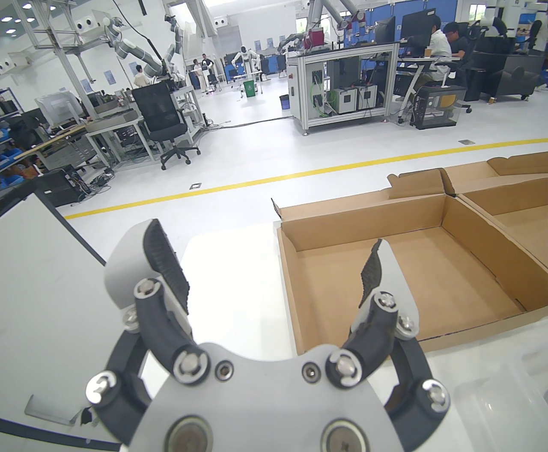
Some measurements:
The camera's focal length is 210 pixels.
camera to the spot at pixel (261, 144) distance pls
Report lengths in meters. 2.90
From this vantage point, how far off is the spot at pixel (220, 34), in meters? 5.11
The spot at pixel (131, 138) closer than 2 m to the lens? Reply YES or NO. NO
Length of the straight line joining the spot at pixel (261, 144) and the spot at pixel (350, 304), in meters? 2.93
